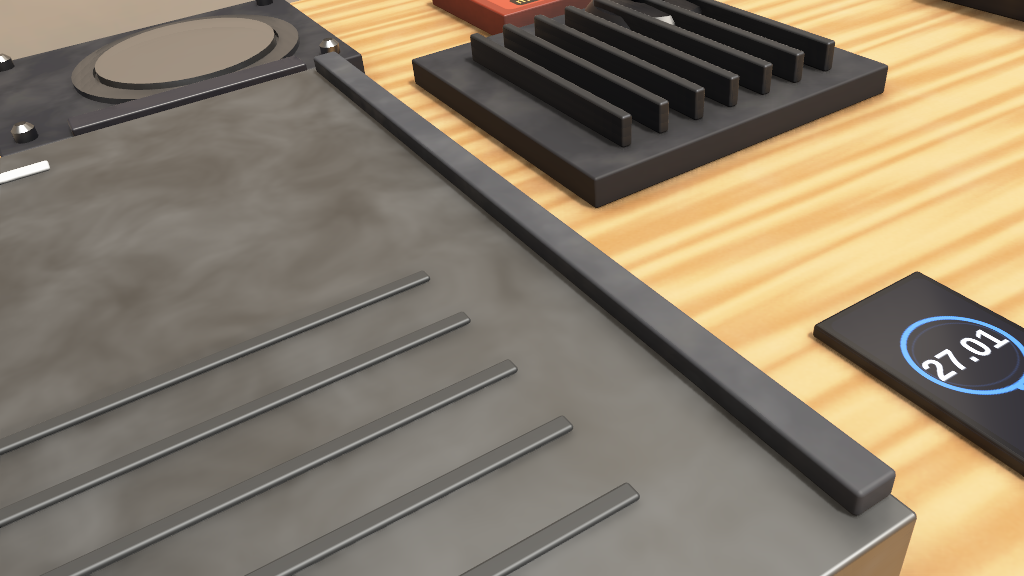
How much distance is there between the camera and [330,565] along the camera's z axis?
280 millimetres

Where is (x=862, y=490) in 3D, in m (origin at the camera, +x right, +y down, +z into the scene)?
(0.112, 0.065, 0.272)

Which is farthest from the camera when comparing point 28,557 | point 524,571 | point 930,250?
point 930,250

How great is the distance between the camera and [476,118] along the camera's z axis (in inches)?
24.96

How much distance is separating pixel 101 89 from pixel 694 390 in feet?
1.859

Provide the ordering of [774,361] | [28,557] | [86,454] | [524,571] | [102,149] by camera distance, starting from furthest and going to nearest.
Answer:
[102,149]
[774,361]
[86,454]
[28,557]
[524,571]

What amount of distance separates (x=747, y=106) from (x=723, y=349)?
0.980 feet

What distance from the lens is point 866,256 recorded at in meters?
0.468

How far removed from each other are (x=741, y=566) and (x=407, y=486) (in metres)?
0.117

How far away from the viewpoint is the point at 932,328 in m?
0.404

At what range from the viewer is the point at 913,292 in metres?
0.427

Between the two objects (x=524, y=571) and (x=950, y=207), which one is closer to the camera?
(x=524, y=571)

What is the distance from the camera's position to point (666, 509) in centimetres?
28.7

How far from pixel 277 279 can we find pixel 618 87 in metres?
0.278

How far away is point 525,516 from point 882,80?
47.9 cm

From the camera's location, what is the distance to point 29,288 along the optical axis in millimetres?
430

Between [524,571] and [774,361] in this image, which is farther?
[774,361]

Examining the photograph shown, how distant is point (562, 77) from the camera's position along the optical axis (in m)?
0.635

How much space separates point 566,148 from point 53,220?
308 millimetres

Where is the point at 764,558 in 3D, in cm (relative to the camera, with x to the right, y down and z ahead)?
(7.9, 8.5, 26.9)

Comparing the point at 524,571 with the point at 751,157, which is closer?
the point at 524,571

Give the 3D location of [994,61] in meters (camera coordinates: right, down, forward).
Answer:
(0.371, -0.174, 0.656)

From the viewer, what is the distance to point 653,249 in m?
0.491
